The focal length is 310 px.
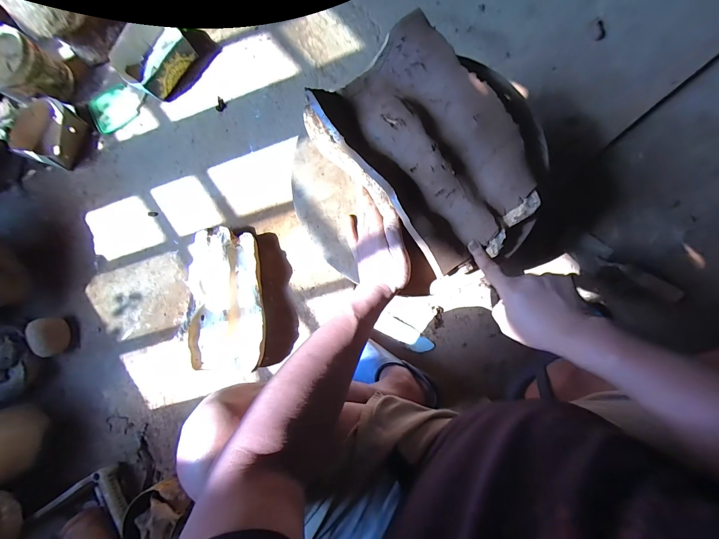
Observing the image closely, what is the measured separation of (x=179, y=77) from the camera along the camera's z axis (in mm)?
870

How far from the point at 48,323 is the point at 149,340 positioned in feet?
0.876

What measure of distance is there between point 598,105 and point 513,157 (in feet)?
1.616

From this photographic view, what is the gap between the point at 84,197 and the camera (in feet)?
2.917

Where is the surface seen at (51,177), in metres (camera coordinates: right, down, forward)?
(-0.908, -0.272, 0.912)

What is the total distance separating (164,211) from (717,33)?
1390 mm

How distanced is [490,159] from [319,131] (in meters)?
0.248

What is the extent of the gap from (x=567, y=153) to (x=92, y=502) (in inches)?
57.04

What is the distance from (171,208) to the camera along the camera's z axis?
34.04 inches

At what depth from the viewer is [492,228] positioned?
428 millimetres

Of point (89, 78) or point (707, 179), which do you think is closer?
point (707, 179)

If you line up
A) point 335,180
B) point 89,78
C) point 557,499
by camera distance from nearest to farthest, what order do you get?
point 557,499, point 335,180, point 89,78

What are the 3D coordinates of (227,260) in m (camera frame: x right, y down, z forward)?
(-0.327, -0.023, 0.768)

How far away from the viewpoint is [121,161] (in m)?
0.912

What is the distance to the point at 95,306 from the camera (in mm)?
863

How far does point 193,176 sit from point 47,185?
0.465 meters

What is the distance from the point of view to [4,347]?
0.800m

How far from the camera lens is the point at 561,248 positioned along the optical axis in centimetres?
70.3

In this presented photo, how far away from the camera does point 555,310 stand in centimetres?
36.4

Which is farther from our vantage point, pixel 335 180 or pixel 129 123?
pixel 129 123

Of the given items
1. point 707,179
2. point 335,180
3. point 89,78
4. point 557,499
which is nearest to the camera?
point 557,499

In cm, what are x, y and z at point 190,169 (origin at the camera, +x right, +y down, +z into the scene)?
(-47.6, -28.3, 87.1)

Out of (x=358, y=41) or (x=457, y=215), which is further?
(x=358, y=41)
